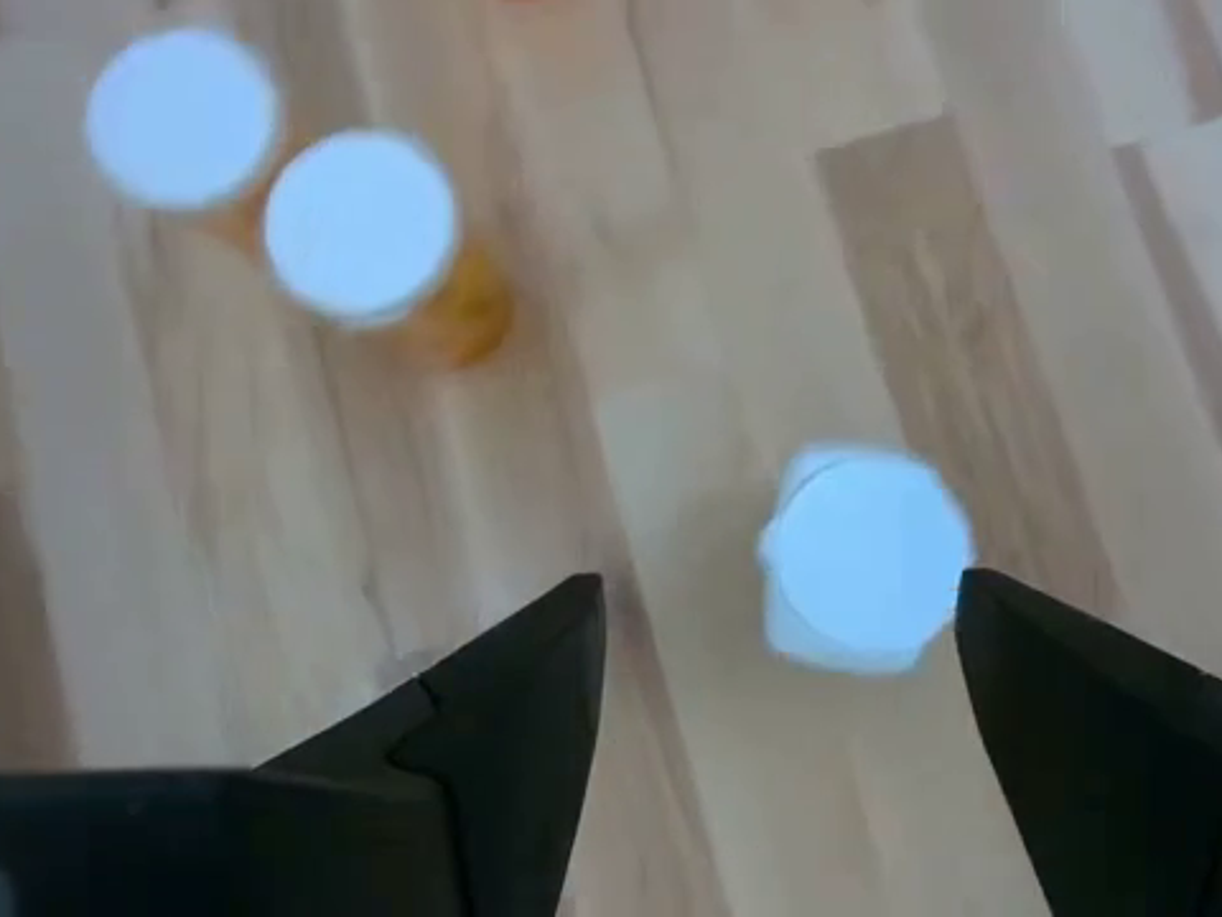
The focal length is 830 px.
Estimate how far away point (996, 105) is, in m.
0.260
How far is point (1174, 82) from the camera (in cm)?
25.9
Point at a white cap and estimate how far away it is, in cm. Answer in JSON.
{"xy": [184, 100], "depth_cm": 19.6}
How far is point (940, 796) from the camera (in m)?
0.235
